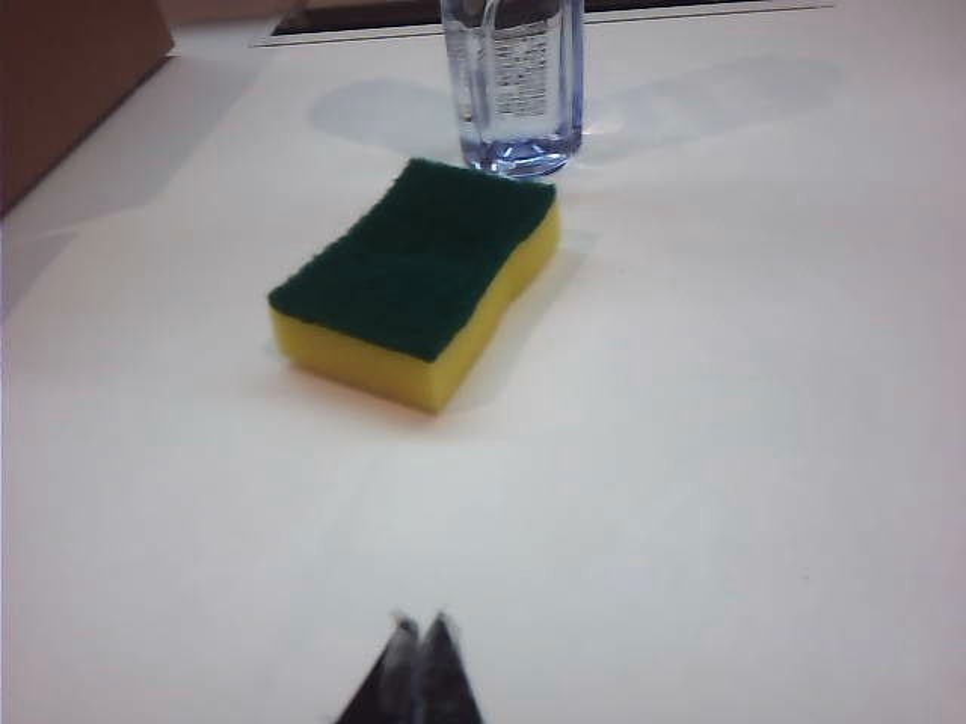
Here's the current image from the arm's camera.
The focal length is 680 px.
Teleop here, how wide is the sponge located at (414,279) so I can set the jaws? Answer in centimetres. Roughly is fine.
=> Roughly 7 centimetres.
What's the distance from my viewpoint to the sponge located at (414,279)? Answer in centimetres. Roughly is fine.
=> The camera is 25 centimetres from the sponge located at (414,279).
